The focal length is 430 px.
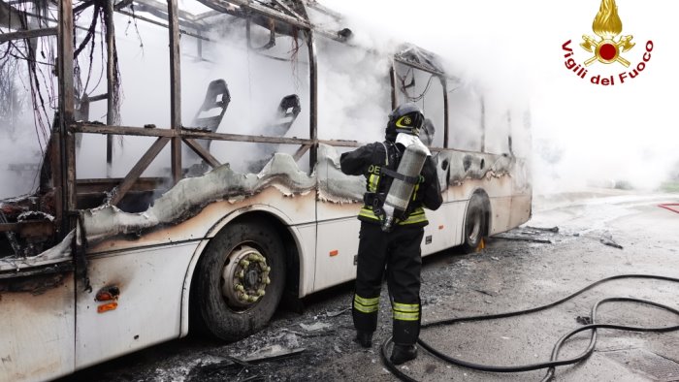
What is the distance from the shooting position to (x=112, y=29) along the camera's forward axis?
3350 millimetres

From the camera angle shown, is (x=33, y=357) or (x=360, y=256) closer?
(x=33, y=357)

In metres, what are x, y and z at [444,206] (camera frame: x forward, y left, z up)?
(6.18, -1.50, -0.23)

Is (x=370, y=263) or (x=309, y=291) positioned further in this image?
(x=309, y=291)

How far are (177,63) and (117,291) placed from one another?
163 centimetres

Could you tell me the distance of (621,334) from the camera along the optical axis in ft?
13.0

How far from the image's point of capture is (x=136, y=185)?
11.0 feet

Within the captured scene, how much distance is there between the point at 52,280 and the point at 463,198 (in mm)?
5505

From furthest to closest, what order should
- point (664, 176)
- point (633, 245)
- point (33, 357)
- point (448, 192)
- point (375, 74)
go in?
point (664, 176), point (633, 245), point (448, 192), point (375, 74), point (33, 357)

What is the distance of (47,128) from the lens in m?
3.97

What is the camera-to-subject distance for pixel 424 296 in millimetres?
5020

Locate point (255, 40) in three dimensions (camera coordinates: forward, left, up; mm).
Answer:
(4934, 957, 1721)

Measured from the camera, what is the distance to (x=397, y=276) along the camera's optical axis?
3348 millimetres

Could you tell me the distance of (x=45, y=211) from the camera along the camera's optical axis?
2779 mm

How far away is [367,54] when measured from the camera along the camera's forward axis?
5.03 m

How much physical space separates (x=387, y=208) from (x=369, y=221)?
25cm

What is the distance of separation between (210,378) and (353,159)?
6.24 feet

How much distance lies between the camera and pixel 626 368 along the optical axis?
3289 millimetres

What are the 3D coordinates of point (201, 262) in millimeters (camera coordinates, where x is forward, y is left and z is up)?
(3244, 1037, -535)

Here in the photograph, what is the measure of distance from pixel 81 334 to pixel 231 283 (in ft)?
3.54

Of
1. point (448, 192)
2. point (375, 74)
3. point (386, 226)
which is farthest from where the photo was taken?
point (448, 192)

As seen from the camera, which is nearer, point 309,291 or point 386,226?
point 386,226

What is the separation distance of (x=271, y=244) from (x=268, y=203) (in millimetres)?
410
